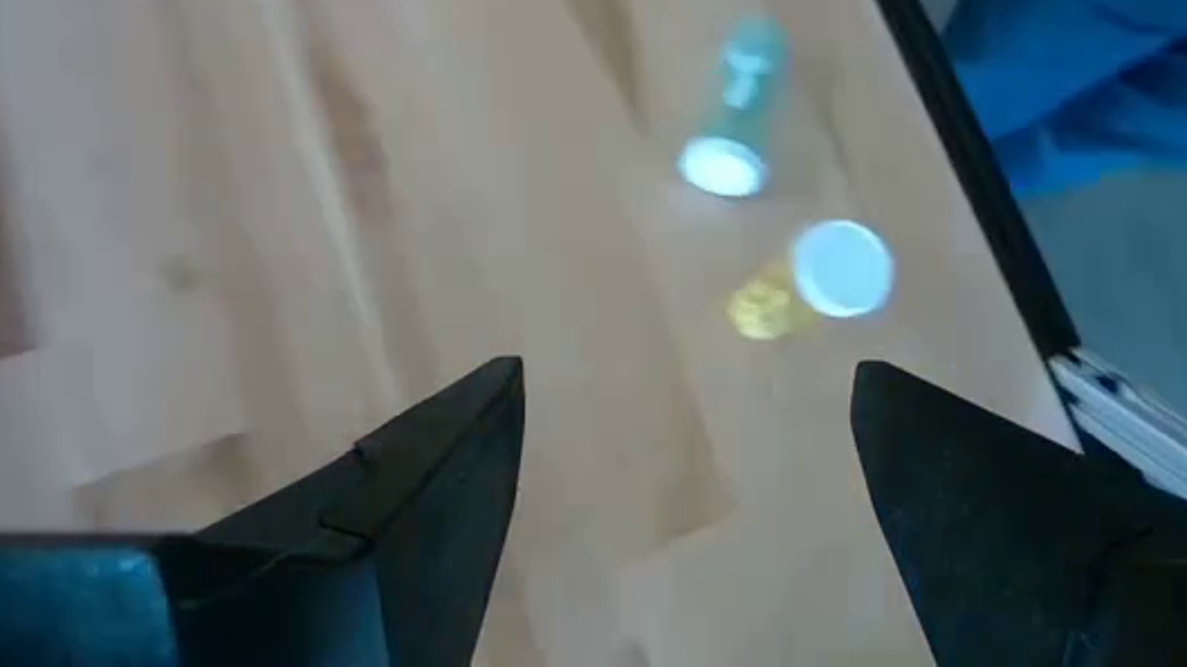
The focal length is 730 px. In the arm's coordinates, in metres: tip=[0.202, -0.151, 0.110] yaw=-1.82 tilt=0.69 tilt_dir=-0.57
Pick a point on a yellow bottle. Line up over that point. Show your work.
Yellow bottle: at (813, 281)
Spot straight below the gripper: (573, 446)
Offset right in the picture ≈ 0.075 m
Offset up in the picture ≈ 0.052 m
Picture right, in the arm's axes = (cos(yaw), sin(yaw)) = (cos(-1.82), sin(-1.82)) = (-0.247, -0.969)
Picture up, in the arm's axes = (-sin(yaw), cos(yaw)) = (0.969, -0.247)
Move = offset right × picture right + offset up × picture up = 0.075 × (-0.247, -0.969) + 0.052 × (0.969, -0.247) = (0.032, -0.086) m
New position = tip + move = (0.202, -0.151) + (0.032, -0.086) = (0.234, -0.237) m
Length of the move = √(0.032² + (-0.086)²) = 0.092 m
Lined up before the move (within 0.02 m)? 0.092 ≥ 0.02, so no
